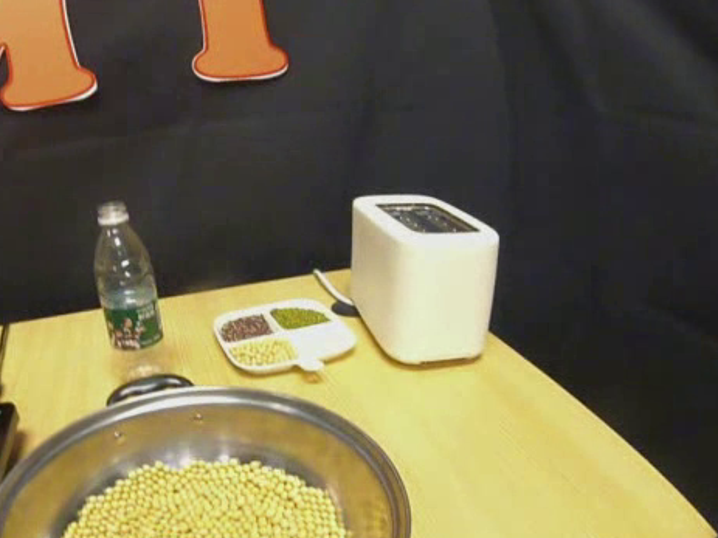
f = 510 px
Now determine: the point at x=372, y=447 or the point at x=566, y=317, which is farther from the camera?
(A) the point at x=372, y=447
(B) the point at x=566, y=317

(B)

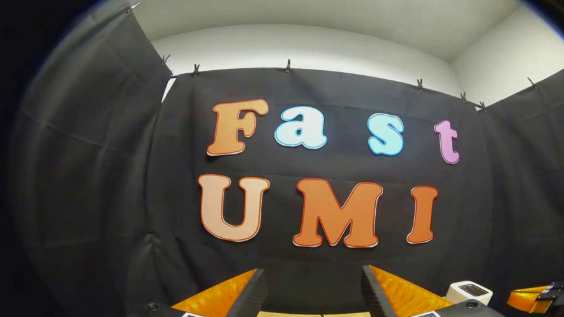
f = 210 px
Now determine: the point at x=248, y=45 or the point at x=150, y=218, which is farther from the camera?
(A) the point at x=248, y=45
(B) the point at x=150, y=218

(A)

